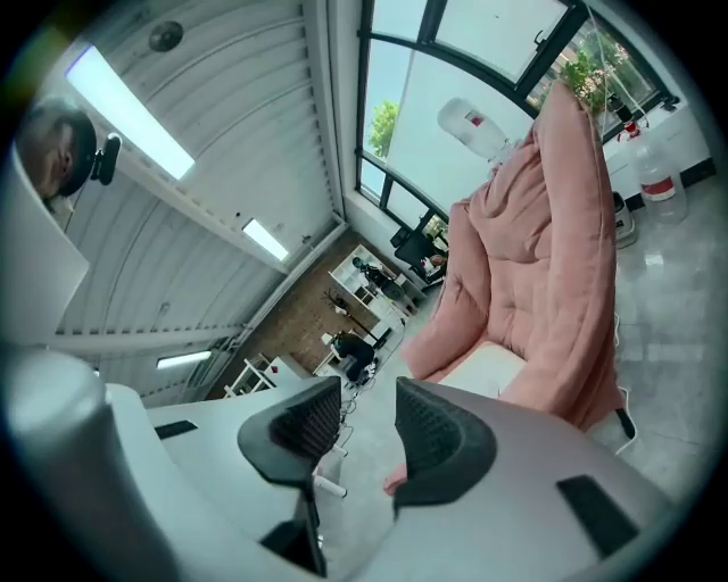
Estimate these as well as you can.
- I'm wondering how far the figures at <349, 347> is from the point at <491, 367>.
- around 2.51 m
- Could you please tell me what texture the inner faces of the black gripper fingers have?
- Ridged, with a fine grid-like texture
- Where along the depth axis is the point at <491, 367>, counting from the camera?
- around 0.40 m
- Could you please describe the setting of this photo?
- It is an indoor workspace with a shiny grey floor, a white ribbed ceiling and large dark-framed windows.
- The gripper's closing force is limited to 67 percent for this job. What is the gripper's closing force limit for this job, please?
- 67 percent
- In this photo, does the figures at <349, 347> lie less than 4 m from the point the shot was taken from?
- yes
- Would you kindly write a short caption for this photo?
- A gripper's view of a pink cushioned chair beside large windows in a bright workspace.
